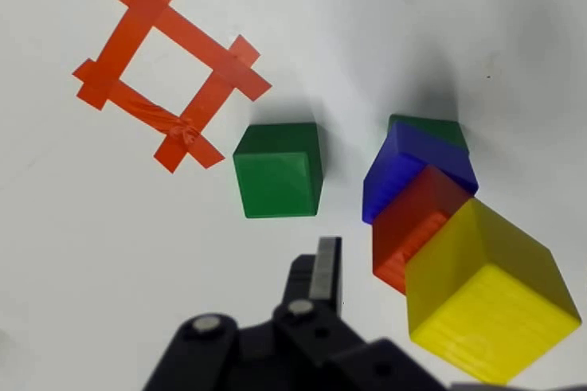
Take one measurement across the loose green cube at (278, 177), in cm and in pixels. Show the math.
Actual span ~ 6.7 cm
Edges: (276, 122), (281, 218)
Apparent span = sqrt((281 - 276)**2 + (218 - 122)**2) = 96 px
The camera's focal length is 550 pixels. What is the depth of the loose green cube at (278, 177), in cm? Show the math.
Depth = focal length * actual span / apparent span = 550 * 6.7 / 96 = 38.4 cm
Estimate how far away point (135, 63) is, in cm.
37.0
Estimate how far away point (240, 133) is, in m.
0.393
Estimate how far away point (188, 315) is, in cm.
48.3
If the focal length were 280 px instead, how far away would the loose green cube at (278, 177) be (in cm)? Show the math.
Depth = focal length * actual span / apparent span = 280 * 6.7 / 96 = 19.5 cm
